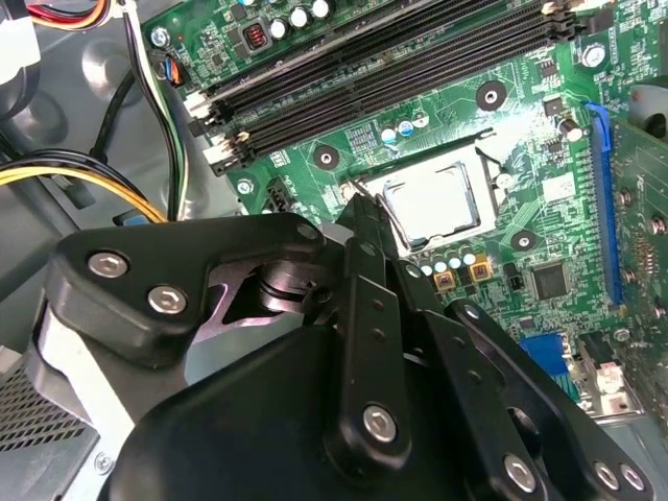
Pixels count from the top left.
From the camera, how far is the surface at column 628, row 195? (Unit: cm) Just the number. 15.9
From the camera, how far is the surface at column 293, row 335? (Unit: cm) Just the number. 8.3
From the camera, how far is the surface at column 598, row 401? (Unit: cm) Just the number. 22.0
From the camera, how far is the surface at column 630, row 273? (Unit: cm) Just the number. 17.9
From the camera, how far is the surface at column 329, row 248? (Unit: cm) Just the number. 12.1
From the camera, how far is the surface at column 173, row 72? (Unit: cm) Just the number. 16.6
